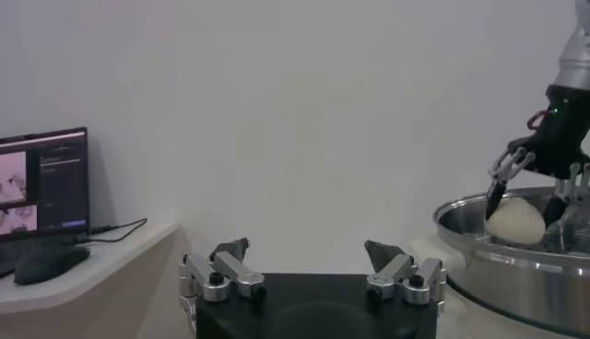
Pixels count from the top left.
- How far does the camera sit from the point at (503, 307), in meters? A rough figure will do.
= 0.31
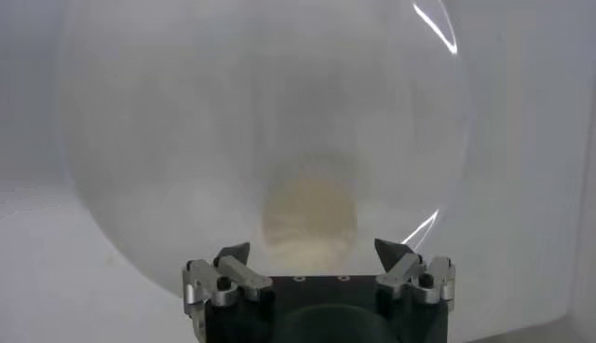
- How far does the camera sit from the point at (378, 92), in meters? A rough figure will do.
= 0.27
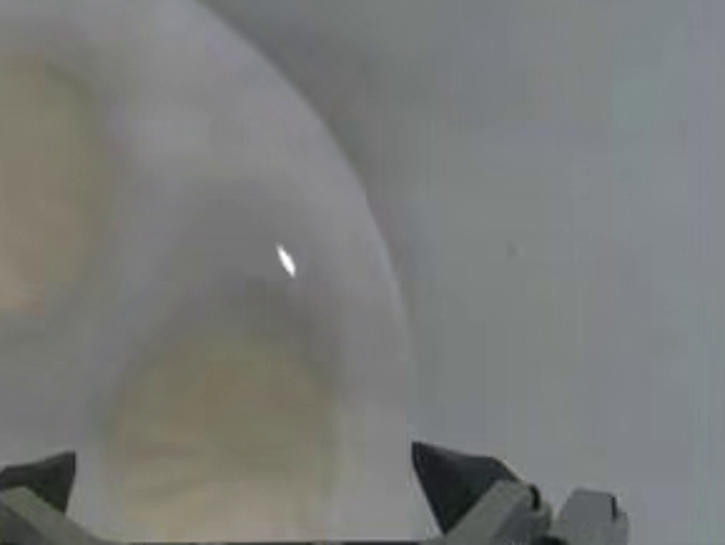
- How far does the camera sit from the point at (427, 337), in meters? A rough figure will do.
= 0.33
